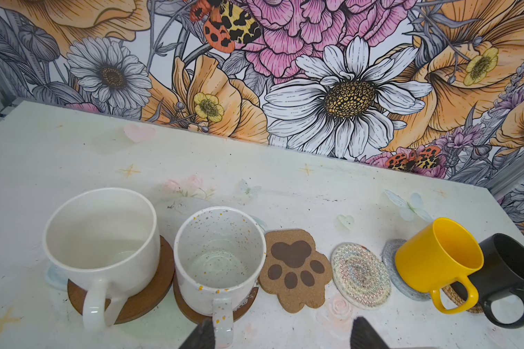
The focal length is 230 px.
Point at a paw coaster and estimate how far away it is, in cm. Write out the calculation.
Location: (296, 274)
Edge pixels: (290, 312), (302, 229)
Size in pixels = √((302 − 290)² + (312 − 229)²) = 84 px
Actual size ≈ 12.6 cm
Distance = focal length × actual size / size in pixels = 230 × 12.6 / 84 = 34.5 cm
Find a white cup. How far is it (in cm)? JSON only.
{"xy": [108, 227], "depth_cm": 24.8}
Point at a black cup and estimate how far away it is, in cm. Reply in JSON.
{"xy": [511, 273], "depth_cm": 34.2}
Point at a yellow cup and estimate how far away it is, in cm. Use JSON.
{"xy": [436, 258], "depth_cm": 33.2}
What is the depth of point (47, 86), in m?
0.427
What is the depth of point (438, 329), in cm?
36.6
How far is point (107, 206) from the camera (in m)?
0.232
